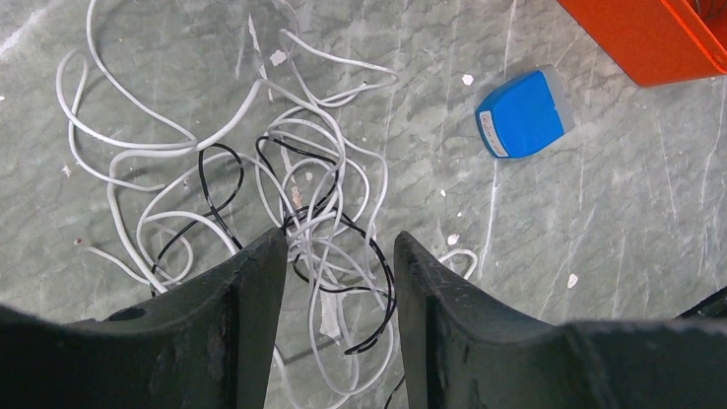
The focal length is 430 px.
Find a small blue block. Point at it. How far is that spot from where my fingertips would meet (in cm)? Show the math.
Where the fingertips would meet: pixel (339, 237), depth ≈ 14.9 cm
Small blue block: pixel (524, 112), depth ≈ 24.3 cm
Forward = object depth - fingertip depth = 24.3 - 14.9 = 9.4 cm
Right of the fingertips ≈ 10.2 cm
Down from the fingertips ≈ -6.0 cm
Total distance = √(forward² + right² + down²) = √(9.4² + 10.2² + (-6.0)²) = 15.1 cm
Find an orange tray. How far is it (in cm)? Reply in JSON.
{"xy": [669, 46], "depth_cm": 26.2}
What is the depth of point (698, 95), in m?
0.336
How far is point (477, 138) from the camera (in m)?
0.256
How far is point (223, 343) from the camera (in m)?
0.081
